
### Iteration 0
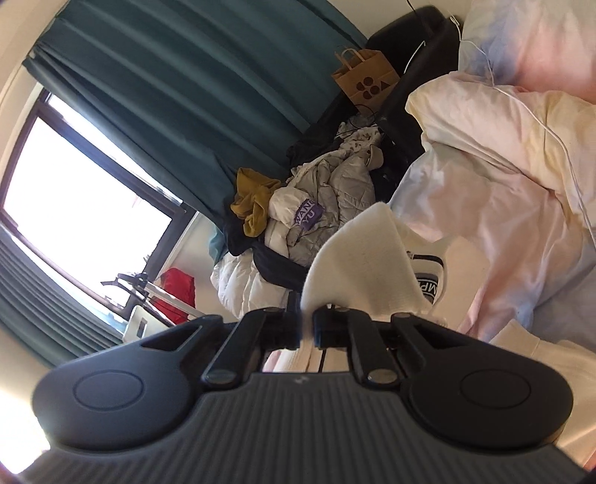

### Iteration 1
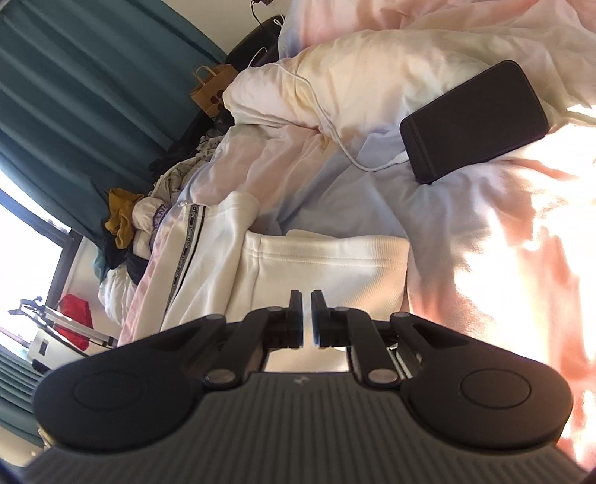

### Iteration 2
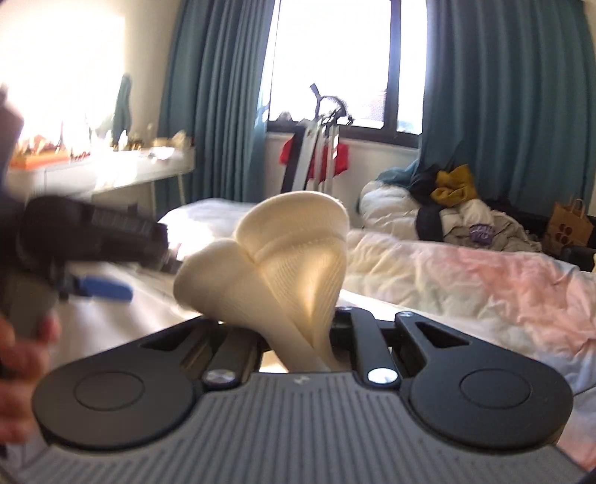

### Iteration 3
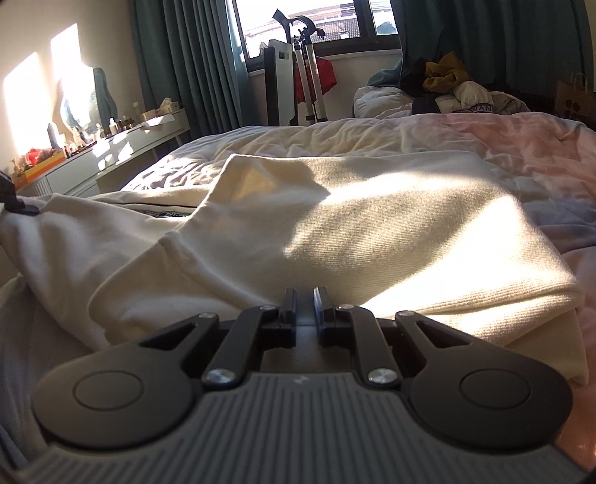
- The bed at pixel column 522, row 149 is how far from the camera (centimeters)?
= 34.7
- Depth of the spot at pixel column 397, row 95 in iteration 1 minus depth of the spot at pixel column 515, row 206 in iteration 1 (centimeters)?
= 9.9
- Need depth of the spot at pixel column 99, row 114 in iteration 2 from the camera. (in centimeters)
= 121.5
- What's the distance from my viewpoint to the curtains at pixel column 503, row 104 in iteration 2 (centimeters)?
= 119.1
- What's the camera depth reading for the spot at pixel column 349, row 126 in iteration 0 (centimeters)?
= 138.5
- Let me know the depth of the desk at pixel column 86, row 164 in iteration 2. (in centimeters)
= 94.8
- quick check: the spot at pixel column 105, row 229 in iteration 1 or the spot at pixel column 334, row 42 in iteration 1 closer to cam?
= spot at pixel column 334, row 42 in iteration 1
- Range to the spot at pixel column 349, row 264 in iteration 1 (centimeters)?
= 22.3
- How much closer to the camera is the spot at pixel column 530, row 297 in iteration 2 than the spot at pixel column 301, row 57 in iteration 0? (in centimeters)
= 98.7
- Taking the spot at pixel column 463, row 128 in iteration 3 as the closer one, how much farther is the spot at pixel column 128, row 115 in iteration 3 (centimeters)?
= 107.4
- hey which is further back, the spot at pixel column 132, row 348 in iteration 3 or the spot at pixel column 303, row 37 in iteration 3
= spot at pixel column 303, row 37 in iteration 3
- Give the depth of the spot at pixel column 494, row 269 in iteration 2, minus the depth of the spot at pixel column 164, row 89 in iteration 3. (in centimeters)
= -117.5
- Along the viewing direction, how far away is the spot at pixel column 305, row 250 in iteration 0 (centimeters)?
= 103.6
